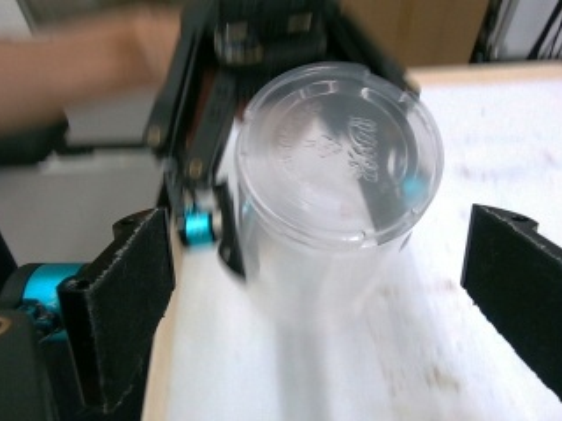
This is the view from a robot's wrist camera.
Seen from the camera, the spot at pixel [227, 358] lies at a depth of 25.6 cm.
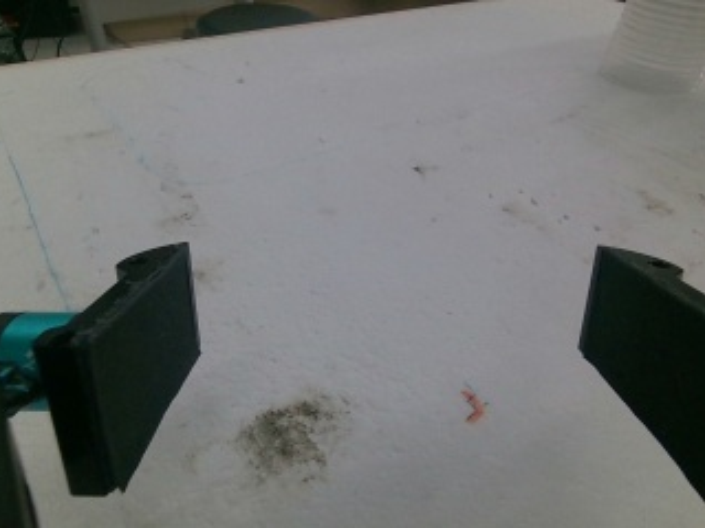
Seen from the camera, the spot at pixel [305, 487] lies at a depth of 12.2 cm.
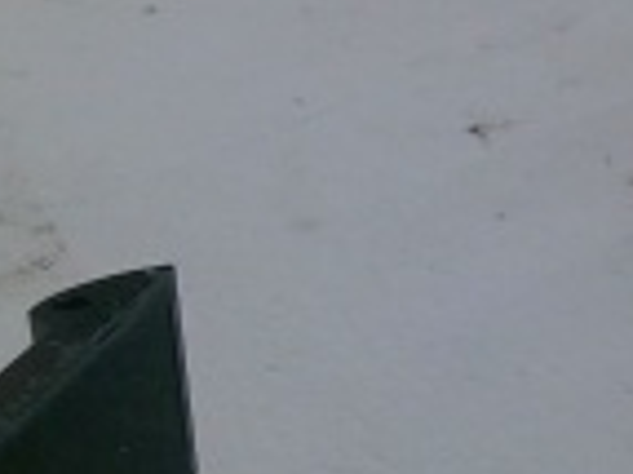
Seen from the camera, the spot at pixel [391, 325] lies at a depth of 20.3 cm.
